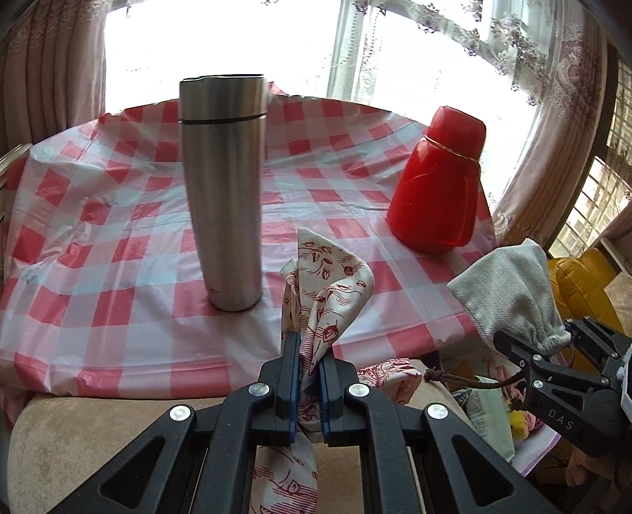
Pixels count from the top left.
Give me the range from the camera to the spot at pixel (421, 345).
24.4cm

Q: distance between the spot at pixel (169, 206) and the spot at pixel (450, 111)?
45.9cm

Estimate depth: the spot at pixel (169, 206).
37.2cm

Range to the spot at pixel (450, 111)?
28.7cm

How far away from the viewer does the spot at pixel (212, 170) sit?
16.2cm

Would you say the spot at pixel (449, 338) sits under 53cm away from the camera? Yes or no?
yes

